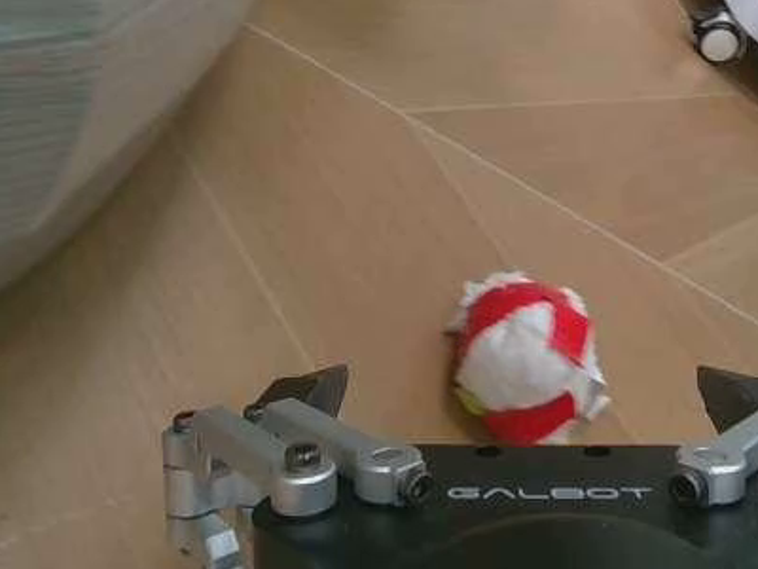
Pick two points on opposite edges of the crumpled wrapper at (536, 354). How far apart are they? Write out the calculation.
Real size ≈ 5.7 cm
Edge pixels: (452, 374), (594, 342)
Size in the image = √((594 - 452)² + (374 - 342)²) = 146 px
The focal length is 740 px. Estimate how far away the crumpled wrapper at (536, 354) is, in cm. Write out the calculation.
Depth = focal length · real size / size in the image = 740 · 5.7 / 146 = 28.9 cm
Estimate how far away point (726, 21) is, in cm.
85.3
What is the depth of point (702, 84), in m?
0.818
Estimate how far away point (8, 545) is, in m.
0.184
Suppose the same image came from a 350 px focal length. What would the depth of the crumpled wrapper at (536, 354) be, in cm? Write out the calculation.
Depth = focal length · real size / size in the image = 350 · 5.7 / 146 = 13.7 cm
